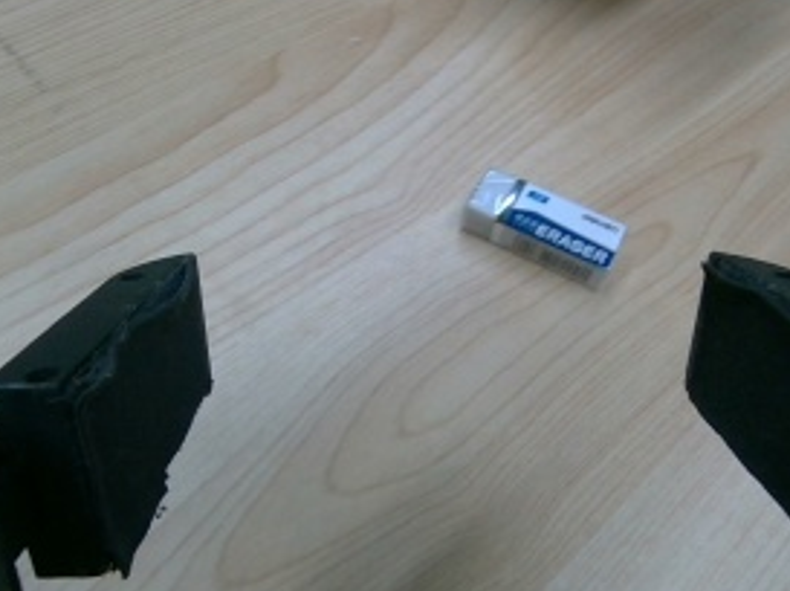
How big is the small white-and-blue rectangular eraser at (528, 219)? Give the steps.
Actual size ~ 4.3 cm
Endpoints: (472, 193), (614, 258)
Size in pixels = sqrt((614 - 472)**2 + (258 - 193)**2) = 156 px
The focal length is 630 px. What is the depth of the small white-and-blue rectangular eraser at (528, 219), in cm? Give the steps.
Depth = focal length * actual size / size in pixels = 630 * 4.3 / 156 = 17.4 cm
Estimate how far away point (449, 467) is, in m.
0.150
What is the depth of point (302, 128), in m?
0.201
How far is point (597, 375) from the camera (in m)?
0.165
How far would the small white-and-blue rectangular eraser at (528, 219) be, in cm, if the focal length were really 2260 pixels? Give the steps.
Depth = focal length * actual size / size in pixels = 2260 * 4.3 / 156 = 62.3 cm
